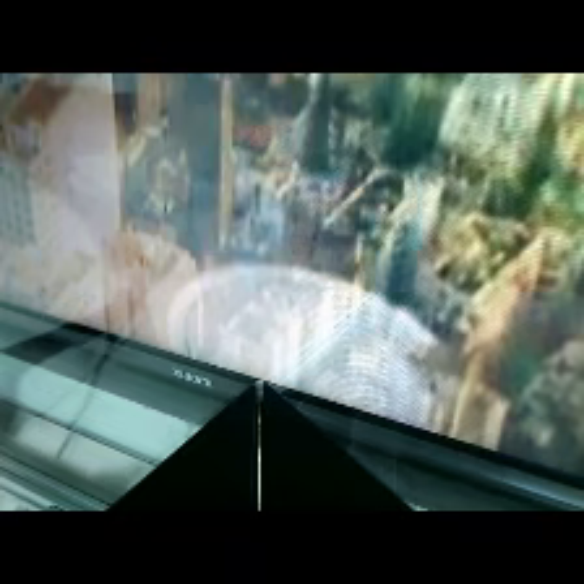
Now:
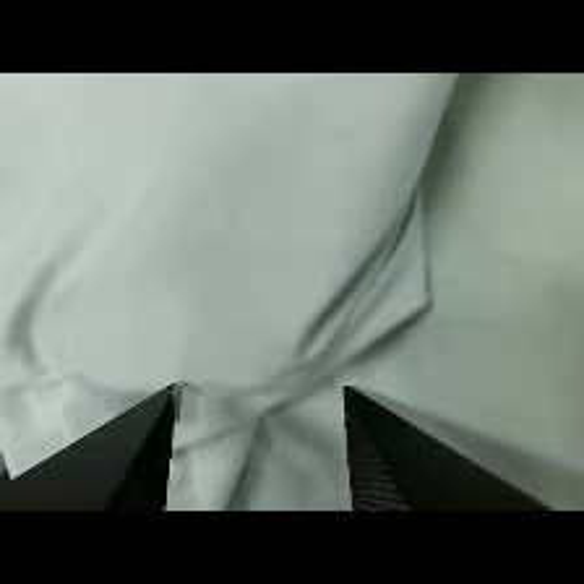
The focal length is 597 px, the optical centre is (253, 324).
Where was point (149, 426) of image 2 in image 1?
on the gripper
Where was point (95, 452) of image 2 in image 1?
on the gripper
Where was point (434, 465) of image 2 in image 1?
on the gripper
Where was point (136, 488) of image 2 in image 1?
on the gripper
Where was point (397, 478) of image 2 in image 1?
on the gripper
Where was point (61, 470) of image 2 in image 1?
on the gripper
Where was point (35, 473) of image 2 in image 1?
on the gripper
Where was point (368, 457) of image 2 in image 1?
on the gripper
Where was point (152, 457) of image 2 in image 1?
on the gripper
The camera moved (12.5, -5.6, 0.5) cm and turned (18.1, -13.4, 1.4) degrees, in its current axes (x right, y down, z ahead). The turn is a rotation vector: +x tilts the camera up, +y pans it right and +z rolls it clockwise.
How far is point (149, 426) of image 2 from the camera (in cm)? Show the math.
Same point in image 1: it moves with the camera, so can't triangulate
Depth by eye ≈ 16.1 cm
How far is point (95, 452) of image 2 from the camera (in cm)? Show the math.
Same point in image 1: it moves with the camera, so can't triangulate
Depth by eye ≈ 14.3 cm
